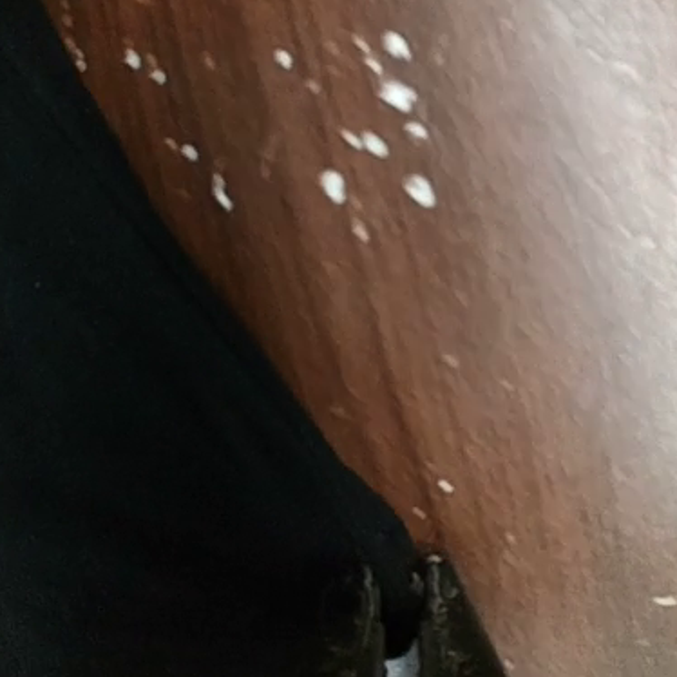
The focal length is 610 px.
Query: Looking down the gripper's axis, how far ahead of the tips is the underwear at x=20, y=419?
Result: Around 0.4 in to go.
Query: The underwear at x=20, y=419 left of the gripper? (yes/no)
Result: Yes.
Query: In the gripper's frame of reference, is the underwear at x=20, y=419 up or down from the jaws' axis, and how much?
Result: Offset is 0.9 in up.
